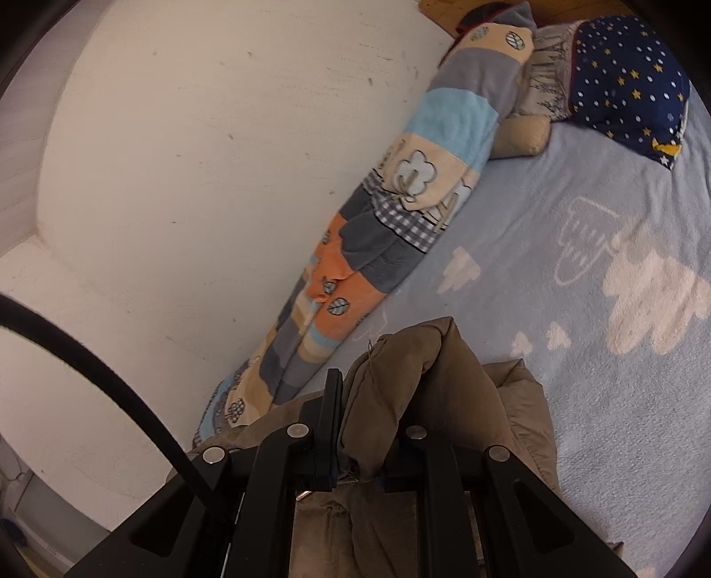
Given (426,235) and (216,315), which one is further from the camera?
(216,315)

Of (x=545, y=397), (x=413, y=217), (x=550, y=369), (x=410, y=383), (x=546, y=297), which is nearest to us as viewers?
(x=410, y=383)

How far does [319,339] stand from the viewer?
2.154 feet

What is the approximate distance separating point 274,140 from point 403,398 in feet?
3.297

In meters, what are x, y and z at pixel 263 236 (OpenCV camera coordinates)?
(-0.344, -0.273, 1.011)

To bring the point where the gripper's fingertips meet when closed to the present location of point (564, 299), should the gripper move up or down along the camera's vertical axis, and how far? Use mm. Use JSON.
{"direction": "up", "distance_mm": 43}

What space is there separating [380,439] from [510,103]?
1.855 feet

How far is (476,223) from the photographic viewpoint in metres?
0.440

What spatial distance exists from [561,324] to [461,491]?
0.816 feet

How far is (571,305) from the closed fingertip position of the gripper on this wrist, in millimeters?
240

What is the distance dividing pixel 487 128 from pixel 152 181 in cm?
119.3

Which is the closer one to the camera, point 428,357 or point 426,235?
point 428,357

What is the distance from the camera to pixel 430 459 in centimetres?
6.5

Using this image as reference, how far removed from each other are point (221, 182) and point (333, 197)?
44.2 cm

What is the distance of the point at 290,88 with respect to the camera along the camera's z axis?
71.6 cm

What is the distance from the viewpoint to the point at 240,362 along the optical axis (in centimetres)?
133.7

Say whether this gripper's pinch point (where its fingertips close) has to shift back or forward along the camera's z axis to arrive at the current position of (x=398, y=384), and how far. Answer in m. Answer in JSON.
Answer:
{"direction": "back", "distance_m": 0.040}

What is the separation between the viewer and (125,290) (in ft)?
3.550

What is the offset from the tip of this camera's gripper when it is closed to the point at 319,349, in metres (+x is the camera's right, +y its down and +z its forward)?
(-0.081, 0.072, 0.541)

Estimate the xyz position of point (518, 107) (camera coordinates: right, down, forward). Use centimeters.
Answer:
(32.4, -38.3, 34.8)

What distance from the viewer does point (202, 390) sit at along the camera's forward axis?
122.2 cm

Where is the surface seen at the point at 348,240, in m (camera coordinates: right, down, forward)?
(-0.007, -0.143, 0.589)

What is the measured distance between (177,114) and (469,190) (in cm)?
107.6

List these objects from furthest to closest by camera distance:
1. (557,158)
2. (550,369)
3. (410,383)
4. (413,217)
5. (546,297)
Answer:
1. (413,217)
2. (557,158)
3. (546,297)
4. (550,369)
5. (410,383)

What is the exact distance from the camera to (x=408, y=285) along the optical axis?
1.799 feet

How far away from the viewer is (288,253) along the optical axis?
3.451ft

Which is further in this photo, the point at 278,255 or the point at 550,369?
the point at 278,255
